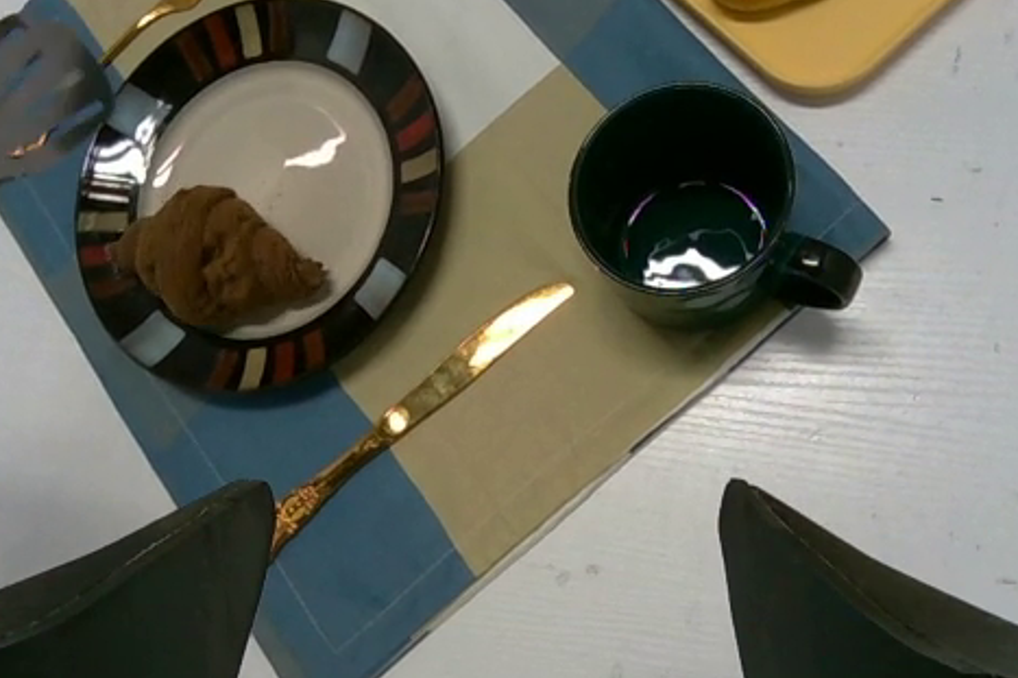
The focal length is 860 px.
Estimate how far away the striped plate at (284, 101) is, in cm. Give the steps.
True size ≈ 22.0 cm
Edges: (166, 375), (355, 11)
Apparent size = √((355 - 166)² + (375 - 11)²) = 410 px
Distance = focal length · true size / apparent size = 860 · 22.0 / 410 = 46.1 cm
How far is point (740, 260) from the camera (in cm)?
40.2
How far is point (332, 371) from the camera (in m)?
0.455
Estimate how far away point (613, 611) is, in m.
0.404
